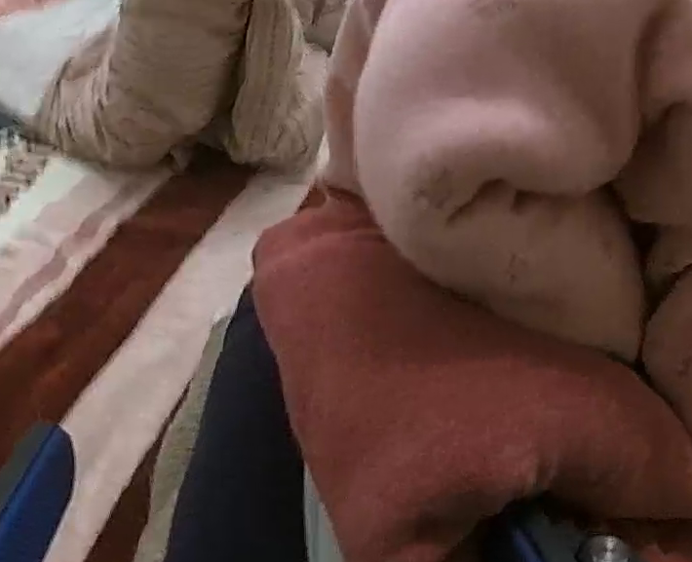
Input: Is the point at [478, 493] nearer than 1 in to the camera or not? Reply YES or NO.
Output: NO
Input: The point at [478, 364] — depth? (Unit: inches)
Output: about 3.8 in
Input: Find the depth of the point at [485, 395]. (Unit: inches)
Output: about 3.6 in
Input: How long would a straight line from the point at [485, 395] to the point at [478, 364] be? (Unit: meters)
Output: about 0.007 m
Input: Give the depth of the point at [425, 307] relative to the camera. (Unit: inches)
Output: about 4.2 in
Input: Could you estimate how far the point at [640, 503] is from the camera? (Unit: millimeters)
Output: about 95 mm
